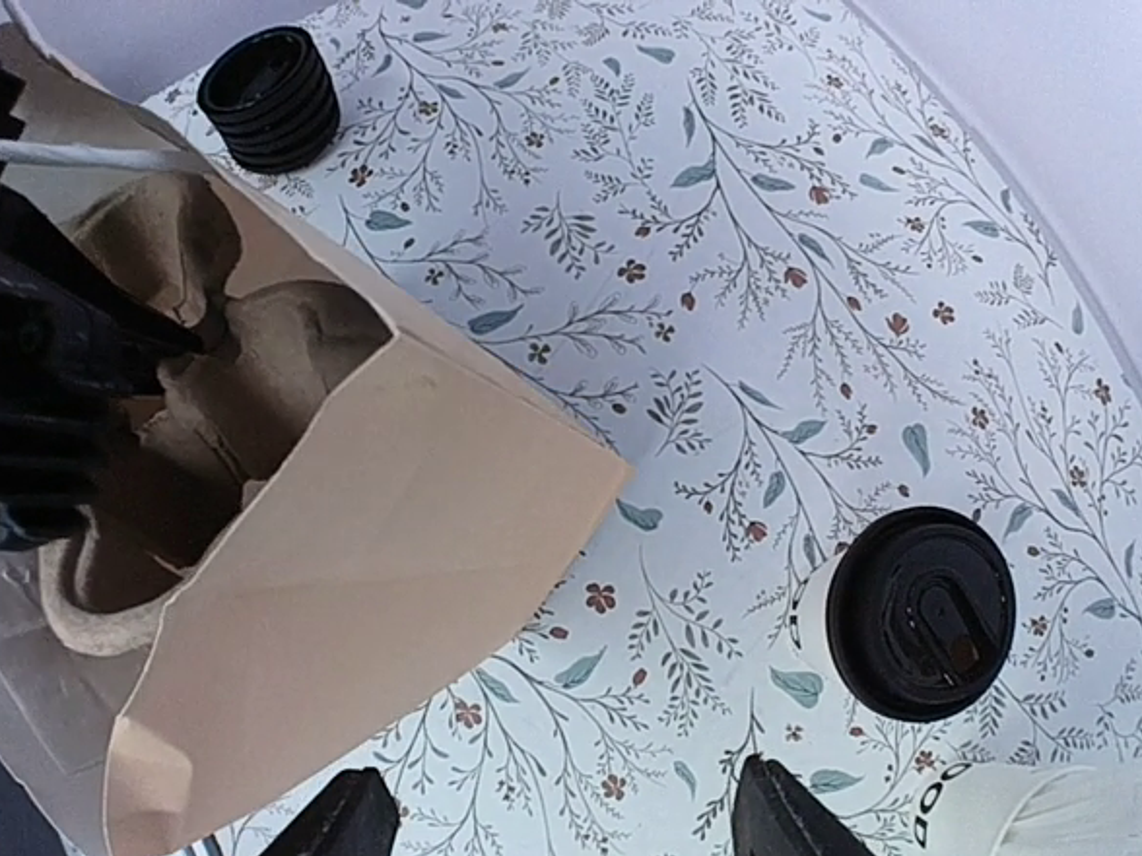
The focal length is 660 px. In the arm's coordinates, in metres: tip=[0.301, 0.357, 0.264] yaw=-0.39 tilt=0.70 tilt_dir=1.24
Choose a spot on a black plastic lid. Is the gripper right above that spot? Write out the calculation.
Black plastic lid: pixel (923, 600)
Going straight down, the gripper lands at: (578, 684)
Offset right in the image: about 0.137 m
Offset up in the image: about 0.030 m
Image right, in the arm's axes = (cos(yaw), sin(yaw)) = (cos(-0.39), sin(-0.39)) = (0.925, -0.380)
Image up, in the arm's axes = (-sin(yaw), cos(yaw)) = (0.380, 0.925)
Move = offset right * image right + offset up * image up = 0.137 * (0.925, -0.380) + 0.030 * (0.380, 0.925) = (0.138, -0.024) m
Goal = tip + move = (0.301, 0.357) + (0.138, -0.024) = (0.439, 0.333) m
Length of the move = sqrt(0.138^2 + (-0.024)^2) = 0.140 m
Lined up (within 0.02 m)? 0.140 >= 0.02, so no
